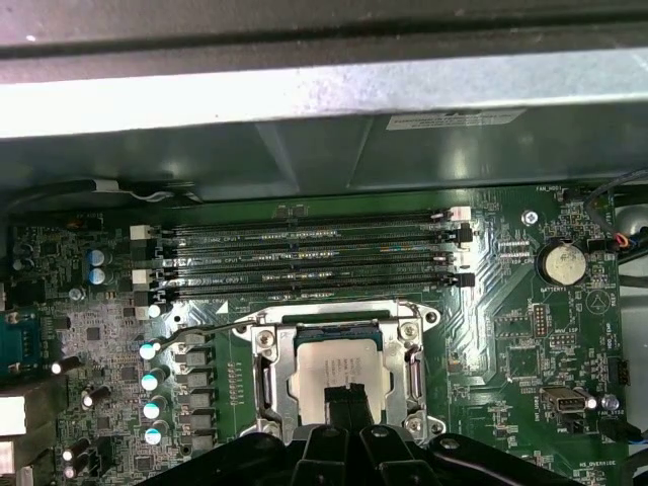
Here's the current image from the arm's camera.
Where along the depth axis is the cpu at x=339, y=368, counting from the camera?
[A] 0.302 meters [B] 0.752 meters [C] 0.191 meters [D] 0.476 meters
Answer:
[C] 0.191 meters
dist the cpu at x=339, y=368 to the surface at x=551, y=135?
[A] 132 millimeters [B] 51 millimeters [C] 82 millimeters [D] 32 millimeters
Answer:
[A] 132 millimeters
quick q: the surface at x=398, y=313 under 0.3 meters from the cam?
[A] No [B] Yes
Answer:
[B] Yes
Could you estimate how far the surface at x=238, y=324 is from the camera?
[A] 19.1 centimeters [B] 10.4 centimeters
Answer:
[A] 19.1 centimeters
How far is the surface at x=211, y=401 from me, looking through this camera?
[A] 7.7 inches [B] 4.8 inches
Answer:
[A] 7.7 inches
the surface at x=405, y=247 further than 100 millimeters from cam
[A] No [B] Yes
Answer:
[B] Yes
